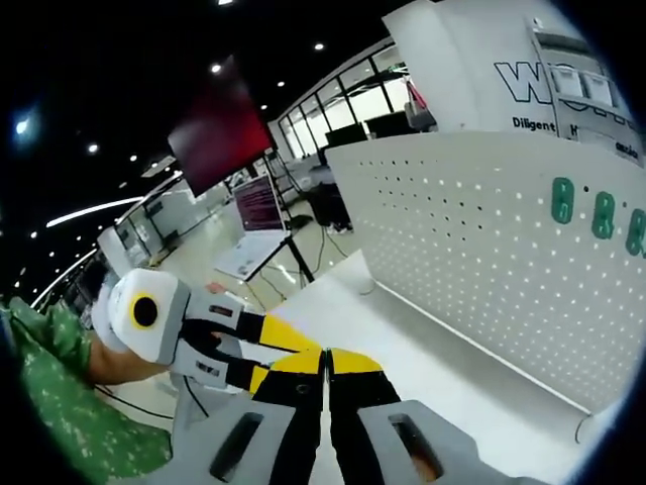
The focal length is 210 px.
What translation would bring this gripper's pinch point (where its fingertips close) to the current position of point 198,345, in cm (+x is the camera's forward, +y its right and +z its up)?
(2.0, -12.2, -2.7)

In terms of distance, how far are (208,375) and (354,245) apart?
7.459 ft

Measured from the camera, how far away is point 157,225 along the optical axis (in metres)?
4.679

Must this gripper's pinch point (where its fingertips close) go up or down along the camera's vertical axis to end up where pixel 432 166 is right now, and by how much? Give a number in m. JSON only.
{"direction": "up", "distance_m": 0.159}

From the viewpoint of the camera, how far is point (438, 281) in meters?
0.338

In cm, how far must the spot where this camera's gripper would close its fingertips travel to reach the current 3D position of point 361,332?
36.7

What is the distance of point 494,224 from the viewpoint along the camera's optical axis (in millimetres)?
188

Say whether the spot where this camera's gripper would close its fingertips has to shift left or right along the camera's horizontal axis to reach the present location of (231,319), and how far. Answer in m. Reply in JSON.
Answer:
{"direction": "left", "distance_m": 0.085}

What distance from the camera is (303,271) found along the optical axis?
1.033m

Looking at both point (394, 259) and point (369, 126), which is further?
point (369, 126)

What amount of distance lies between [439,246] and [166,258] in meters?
6.934

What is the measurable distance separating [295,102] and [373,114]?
7.996 ft

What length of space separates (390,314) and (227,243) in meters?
4.254

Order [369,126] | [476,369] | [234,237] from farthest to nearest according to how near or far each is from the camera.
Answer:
[234,237] > [369,126] > [476,369]

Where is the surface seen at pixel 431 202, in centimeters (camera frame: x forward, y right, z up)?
(26.3, 14.4, 6.5)

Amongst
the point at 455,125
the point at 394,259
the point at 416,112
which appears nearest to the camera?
the point at 394,259

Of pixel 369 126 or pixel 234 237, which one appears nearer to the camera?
pixel 369 126

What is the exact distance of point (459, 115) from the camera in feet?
5.412

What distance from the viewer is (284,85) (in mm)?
3713

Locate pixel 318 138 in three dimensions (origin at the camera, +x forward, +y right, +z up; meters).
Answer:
(5.003, -0.203, 2.878)

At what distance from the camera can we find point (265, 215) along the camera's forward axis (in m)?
0.837

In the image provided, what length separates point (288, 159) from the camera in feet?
18.886

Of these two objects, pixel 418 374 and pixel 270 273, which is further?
pixel 270 273

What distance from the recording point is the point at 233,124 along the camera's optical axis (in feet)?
1.747

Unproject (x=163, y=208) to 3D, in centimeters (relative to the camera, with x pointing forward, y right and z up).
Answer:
(465.9, -461.6, 117.2)

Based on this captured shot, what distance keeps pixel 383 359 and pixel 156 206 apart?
21.651 feet

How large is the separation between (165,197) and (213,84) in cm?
598.9
